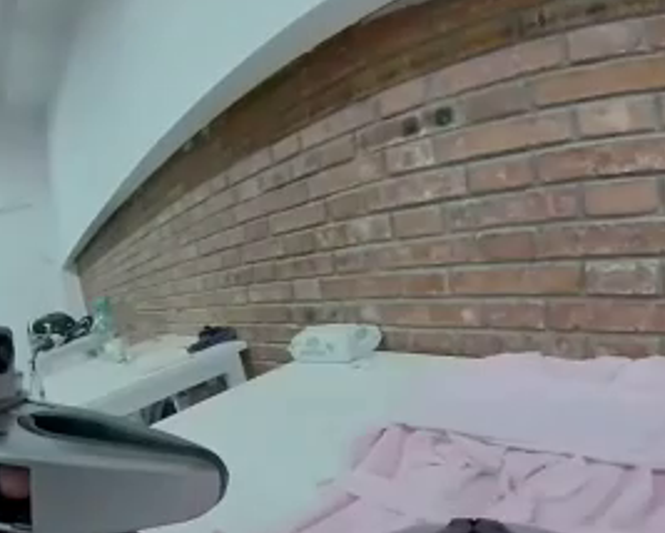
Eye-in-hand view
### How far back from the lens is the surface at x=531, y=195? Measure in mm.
529 mm

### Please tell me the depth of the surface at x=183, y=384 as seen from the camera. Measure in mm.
1124 mm

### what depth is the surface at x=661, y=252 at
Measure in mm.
387 mm

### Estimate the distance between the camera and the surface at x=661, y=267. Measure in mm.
388 mm

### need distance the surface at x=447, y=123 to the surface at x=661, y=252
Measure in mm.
410 mm

